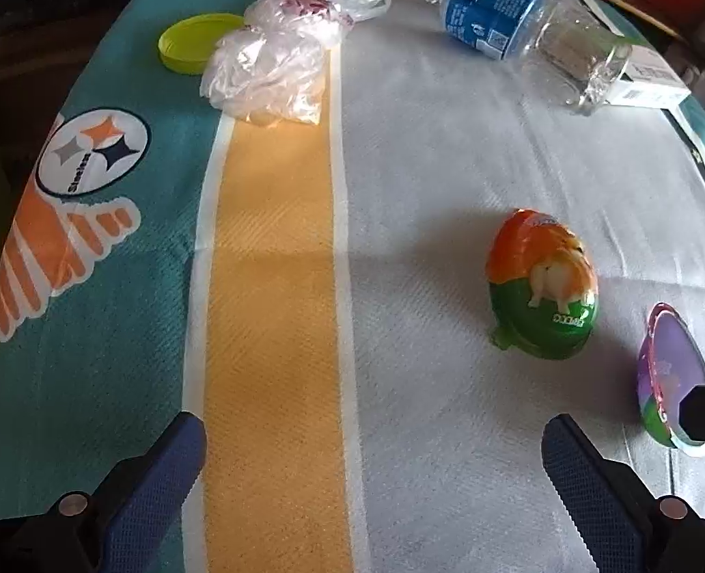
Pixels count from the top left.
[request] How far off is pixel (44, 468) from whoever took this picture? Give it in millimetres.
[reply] roughly 104 mm
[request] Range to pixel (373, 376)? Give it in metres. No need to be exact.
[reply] roughly 0.14 m
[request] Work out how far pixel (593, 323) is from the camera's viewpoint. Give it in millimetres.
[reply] roughly 167 mm
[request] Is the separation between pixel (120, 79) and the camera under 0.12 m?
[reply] no
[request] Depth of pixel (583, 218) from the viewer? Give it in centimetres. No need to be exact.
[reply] roughly 20 cm
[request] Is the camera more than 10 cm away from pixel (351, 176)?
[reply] yes
